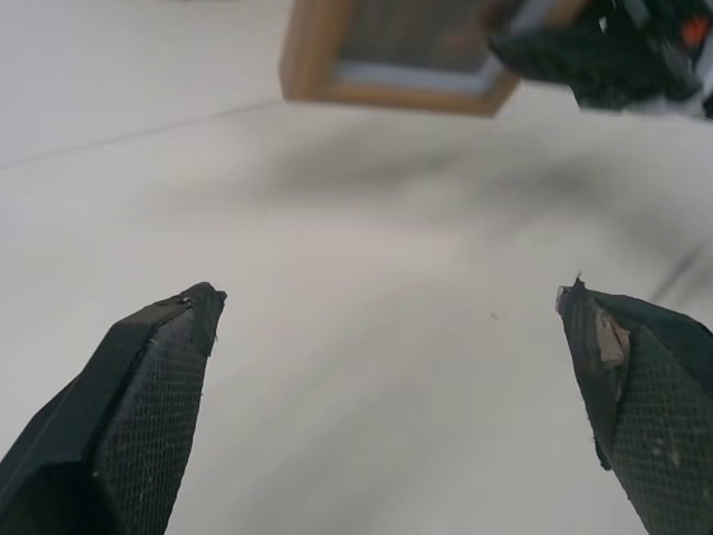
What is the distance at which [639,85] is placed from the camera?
0.223 metres

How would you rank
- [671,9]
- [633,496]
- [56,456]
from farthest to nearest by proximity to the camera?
[671,9] > [633,496] > [56,456]

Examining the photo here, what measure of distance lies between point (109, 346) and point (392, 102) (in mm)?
223

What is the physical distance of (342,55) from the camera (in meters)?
0.227

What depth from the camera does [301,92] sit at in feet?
0.777

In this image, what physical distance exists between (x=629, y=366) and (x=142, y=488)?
74 millimetres

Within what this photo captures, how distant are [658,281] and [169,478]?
380 mm

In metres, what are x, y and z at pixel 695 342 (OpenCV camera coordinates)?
(0.048, 0.011, 0.072)

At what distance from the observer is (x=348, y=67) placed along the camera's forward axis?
0.772 feet

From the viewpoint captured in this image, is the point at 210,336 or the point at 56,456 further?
the point at 210,336

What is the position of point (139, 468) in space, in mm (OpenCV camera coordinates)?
(-29, 27, 67)

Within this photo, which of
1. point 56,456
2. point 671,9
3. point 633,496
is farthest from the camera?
point 671,9

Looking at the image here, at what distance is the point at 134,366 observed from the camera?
67 mm

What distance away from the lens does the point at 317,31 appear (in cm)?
21.2

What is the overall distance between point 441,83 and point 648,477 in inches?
9.06

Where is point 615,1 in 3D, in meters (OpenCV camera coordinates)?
(0.115, -0.118, 0.220)

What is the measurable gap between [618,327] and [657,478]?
0.023 m

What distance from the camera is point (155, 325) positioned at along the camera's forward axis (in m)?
0.075

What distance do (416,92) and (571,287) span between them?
188 millimetres

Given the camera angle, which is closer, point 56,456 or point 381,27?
point 56,456

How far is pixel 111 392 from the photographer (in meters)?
0.063

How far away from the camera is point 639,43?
0.717ft
